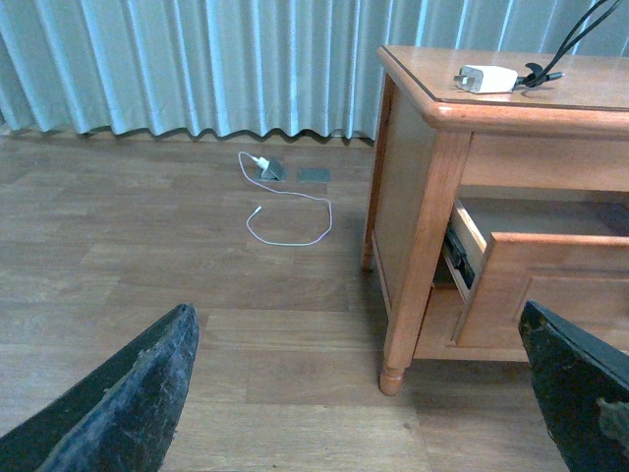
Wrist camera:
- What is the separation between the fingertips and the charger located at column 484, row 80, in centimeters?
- Roughly 38.9 cm.
